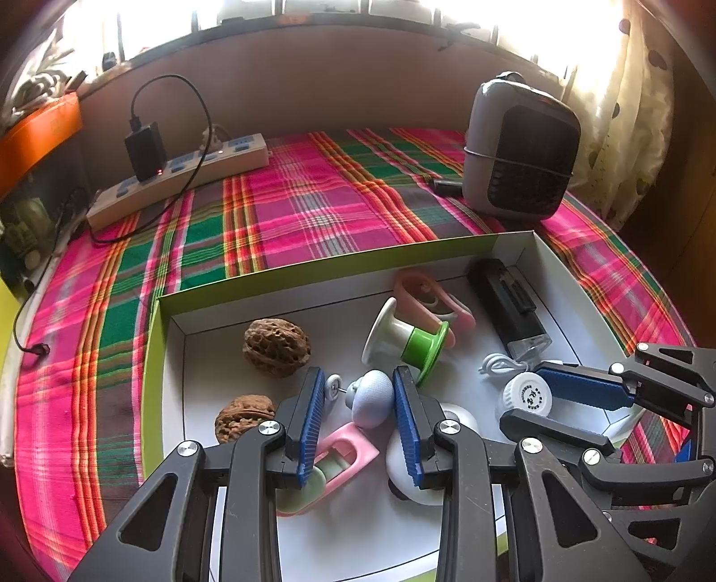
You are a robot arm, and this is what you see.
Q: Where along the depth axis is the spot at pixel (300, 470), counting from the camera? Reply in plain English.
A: The photo places the spot at pixel (300, 470) at a depth of 6.6 centimetres.
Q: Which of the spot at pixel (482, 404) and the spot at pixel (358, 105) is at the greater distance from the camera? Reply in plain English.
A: Comparing how far the spot at pixel (482, 404) and the spot at pixel (358, 105) are from the camera, the farther is the spot at pixel (358, 105).
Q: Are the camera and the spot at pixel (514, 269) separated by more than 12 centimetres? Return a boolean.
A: True
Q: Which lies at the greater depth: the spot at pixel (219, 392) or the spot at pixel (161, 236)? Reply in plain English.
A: Of the two, the spot at pixel (219, 392) and the spot at pixel (161, 236), the farther is the spot at pixel (161, 236).
